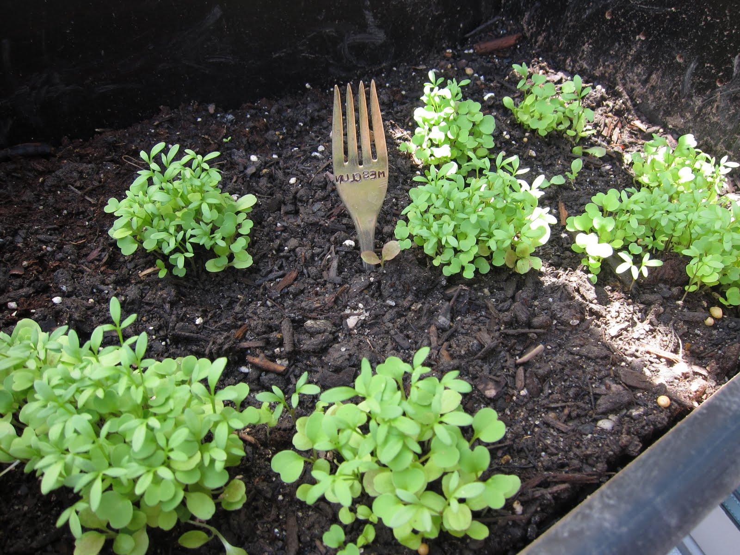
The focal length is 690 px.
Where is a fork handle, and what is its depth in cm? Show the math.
Location: (366, 243)
Endpoints: (366, 229), (368, 271)
Size in the image = √((368 − 366)² + (271 − 229)²) = 42 px
Physical size ≈ 2.0 cm
Depth = focal length × physical size ÷ size in the image = 690 × 2.0 ÷ 42 = 32.9 cm
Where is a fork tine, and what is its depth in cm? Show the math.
Location: (377, 126)
Endpoints: (372, 80), (383, 162)
Size in the image = √((383 − 372)² + (162 − 80)²) = 83 px
Physical size ≈ 3.9 cm
Depth = focal length × physical size ÷ size in the image = 690 × 3.9 ÷ 83 = 32.4 cm
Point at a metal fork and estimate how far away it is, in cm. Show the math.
Location: (355, 174)
Endpoints: (360, 82), (367, 268)
Size in the image = √((367 − 360)² + (268 − 82)²) = 186 px
Physical size ≈ 8.8 cm
Depth = focal length × physical size ÷ size in the image = 690 × 8.8 ÷ 186 = 32.6 cm
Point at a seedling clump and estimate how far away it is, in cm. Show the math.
Location: (477, 216)
Endpoints: (399, 220), (553, 218)
Size in the image = √((553 − 399)² + (220 − 218)²) = 154 px
Physical size ≈ 7.0 cm
Depth = focal length × physical size ÷ size in the image = 690 × 7.0 ÷ 154 = 31.4 cm
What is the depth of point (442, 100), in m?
0.36
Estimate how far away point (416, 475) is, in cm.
23.5
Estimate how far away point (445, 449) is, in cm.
23.8
